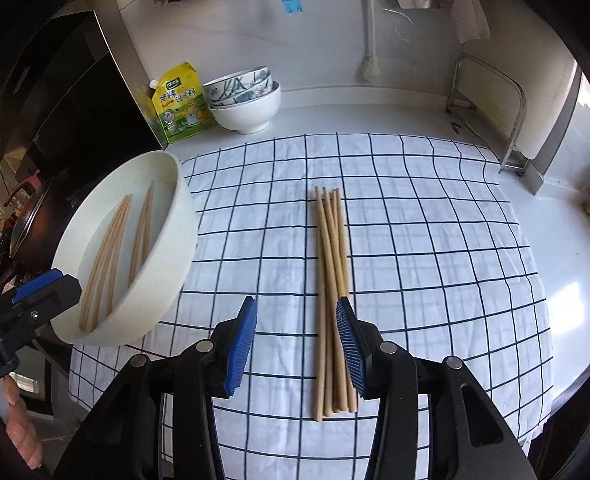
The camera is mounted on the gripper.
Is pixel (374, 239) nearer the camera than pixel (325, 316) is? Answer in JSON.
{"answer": false}
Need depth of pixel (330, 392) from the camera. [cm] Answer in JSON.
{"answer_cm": 16.1}
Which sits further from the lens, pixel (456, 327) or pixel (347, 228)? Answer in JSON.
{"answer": "pixel (347, 228)"}
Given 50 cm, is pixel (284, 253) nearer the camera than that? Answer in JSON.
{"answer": true}
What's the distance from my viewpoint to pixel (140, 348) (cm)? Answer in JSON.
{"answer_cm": 20.0}
